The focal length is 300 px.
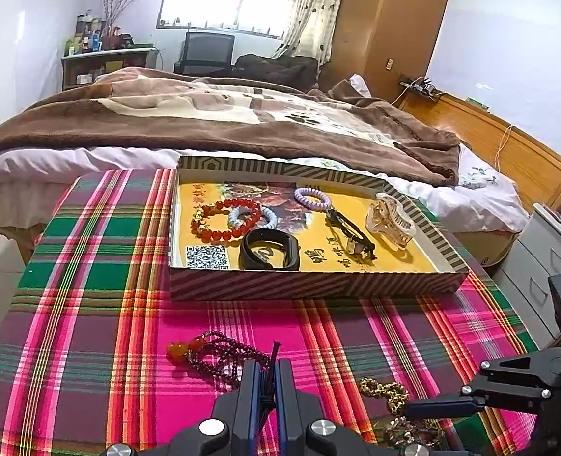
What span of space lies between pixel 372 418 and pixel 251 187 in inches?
12.50

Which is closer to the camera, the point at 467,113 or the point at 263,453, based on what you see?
the point at 263,453

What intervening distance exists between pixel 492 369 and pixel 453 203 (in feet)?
2.57

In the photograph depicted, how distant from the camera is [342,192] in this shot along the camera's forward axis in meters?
0.46

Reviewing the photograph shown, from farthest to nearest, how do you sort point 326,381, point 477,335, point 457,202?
point 457,202, point 477,335, point 326,381

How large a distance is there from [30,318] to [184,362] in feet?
0.45

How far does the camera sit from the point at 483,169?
1.13m

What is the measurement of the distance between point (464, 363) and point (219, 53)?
9.017 feet

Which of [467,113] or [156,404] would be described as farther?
[467,113]

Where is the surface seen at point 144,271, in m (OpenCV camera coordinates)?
(-0.118, 0.035, 0.241)

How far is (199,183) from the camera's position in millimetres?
394

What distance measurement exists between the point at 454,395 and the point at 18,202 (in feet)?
2.49

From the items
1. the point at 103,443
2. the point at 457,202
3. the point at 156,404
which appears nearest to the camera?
the point at 103,443

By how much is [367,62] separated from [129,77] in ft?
5.14

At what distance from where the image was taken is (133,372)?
16.2 cm

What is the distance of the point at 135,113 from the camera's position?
2.450ft

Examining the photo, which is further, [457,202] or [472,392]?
[457,202]

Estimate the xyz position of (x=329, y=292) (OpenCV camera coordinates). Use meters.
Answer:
(0.043, 0.055, 0.257)

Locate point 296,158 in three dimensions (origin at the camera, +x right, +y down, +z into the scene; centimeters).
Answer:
(3.9, -17.0, 72.4)

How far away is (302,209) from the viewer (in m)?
0.38

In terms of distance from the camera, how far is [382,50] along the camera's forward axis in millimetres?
1874

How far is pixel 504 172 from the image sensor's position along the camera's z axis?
4.166 feet

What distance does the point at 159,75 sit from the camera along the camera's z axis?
155.1 cm
